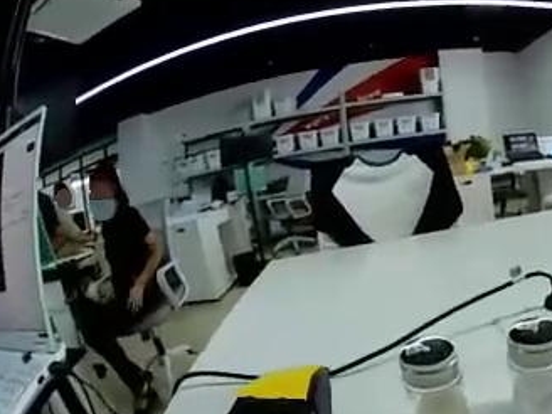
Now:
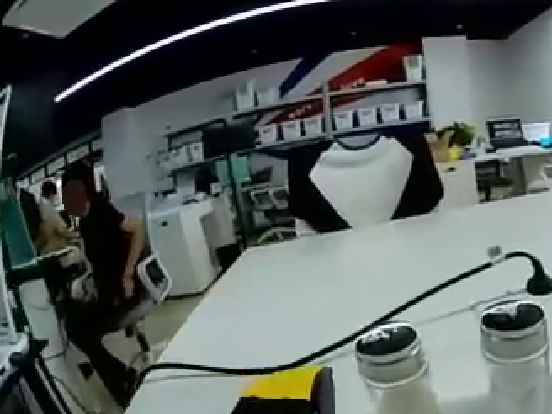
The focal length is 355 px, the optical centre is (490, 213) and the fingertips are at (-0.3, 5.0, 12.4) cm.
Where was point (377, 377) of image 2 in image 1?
[418, 384]
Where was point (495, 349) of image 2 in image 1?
[520, 360]
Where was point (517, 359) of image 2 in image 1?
[537, 368]
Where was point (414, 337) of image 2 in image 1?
[451, 350]
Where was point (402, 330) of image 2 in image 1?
[439, 344]
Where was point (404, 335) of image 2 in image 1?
[442, 348]
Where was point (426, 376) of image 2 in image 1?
[460, 383]
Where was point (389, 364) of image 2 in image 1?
[430, 373]
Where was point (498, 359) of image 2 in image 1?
[522, 368]
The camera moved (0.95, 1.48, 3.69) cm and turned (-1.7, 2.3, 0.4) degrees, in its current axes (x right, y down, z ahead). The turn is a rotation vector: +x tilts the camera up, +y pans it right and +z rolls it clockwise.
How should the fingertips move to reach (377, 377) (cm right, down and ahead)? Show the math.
Same point in image 1: (418, 384)
Lens distortion: too large to triangulate
Depth by eye ≈ 19.0 cm
Right of the camera ≈ -6.8 cm
Down from the camera ≈ 9.9 cm
From the fingertips = (right, down, depth) − fingertips = (-6.8, 9.9, 19.0) − (-0.3, 5.0, 12.4) = (-6.5, 4.9, 6.6) cm
Would closing now pinch that exact spot? no
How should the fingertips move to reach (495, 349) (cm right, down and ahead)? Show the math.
Same point in image 1: (520, 360)
Lens distortion: too large to triangulate
Depth by eye ≈ 21.1 cm
Right of the camera ≈ 0.3 cm
Down from the camera ≈ 8.5 cm
From the fingertips = (right, down, depth) − fingertips = (0.3, 8.5, 21.1) − (-0.3, 5.0, 12.4) = (0.6, 3.5, 8.7) cm
Would closing now pinch that exact spot? no
